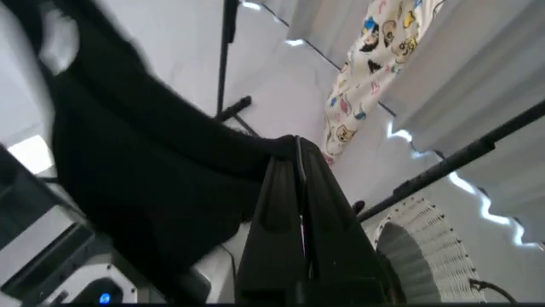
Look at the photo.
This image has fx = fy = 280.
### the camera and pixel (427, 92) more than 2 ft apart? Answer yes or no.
yes

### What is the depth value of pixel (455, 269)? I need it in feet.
2.5 ft

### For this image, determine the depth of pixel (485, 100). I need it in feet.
3.6 ft

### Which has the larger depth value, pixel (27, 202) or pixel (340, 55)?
pixel (340, 55)

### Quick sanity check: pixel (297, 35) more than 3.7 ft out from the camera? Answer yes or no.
yes

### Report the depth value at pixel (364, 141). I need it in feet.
4.6 ft

